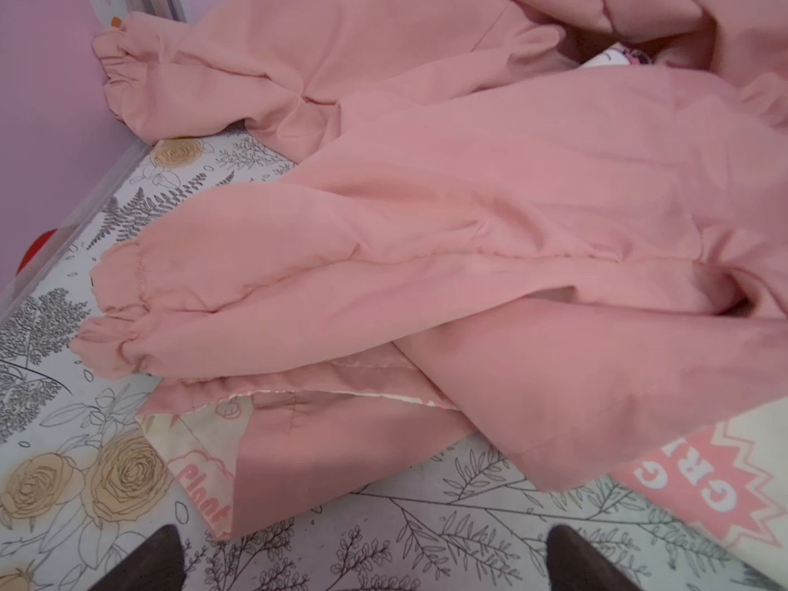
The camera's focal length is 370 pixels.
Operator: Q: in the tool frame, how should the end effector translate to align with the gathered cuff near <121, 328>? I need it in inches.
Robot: Slide 4.2 inches to the left and 0.6 inches up.
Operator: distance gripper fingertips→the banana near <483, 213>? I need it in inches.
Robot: I can't spot any banana.
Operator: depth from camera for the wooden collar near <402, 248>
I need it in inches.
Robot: I don't see the wooden collar anywhere in the frame.
